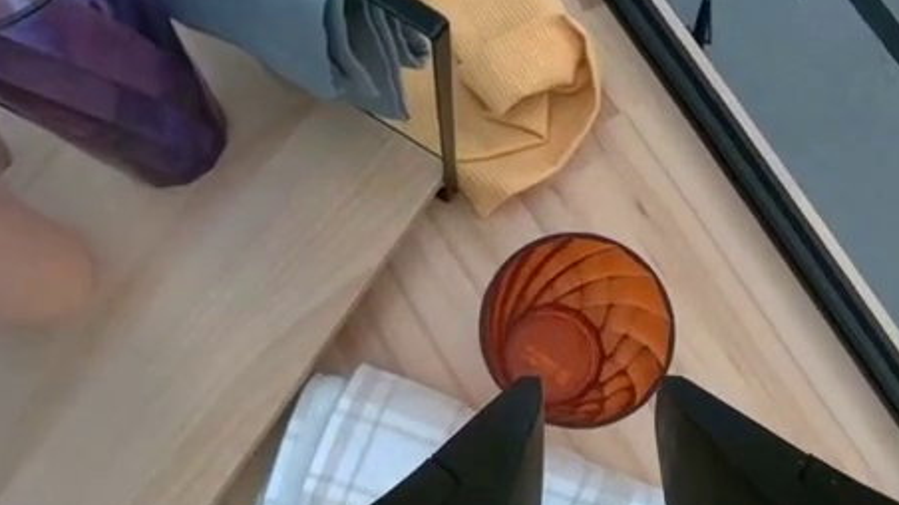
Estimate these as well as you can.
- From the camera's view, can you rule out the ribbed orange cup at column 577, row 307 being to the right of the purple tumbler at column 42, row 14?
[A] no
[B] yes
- A
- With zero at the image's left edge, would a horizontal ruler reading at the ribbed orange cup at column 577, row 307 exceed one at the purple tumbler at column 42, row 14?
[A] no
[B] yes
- B
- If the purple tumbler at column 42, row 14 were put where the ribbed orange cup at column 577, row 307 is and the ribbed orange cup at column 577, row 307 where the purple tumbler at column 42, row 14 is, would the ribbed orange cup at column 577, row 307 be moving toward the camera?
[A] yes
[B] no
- A
